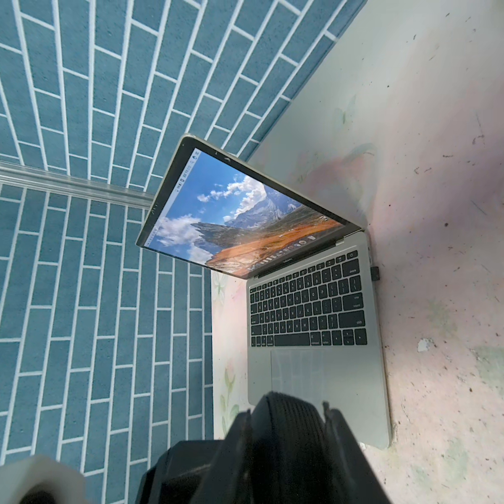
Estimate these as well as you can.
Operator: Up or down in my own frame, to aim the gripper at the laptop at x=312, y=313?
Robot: down
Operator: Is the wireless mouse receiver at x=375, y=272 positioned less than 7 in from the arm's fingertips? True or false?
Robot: false
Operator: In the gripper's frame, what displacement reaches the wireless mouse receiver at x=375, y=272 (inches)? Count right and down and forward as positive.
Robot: [+4.0, +2.5, +8.4]
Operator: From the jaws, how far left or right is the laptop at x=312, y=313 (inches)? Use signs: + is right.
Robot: +1.5
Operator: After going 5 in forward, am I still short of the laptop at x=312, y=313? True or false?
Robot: true
